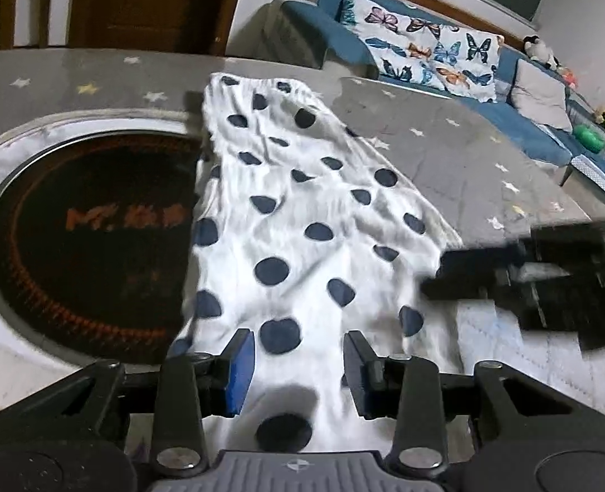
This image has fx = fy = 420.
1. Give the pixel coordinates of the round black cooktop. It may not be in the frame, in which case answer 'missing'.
column 91, row 232
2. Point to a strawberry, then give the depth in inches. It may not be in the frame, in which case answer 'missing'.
missing
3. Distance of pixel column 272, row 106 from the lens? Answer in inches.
15.3
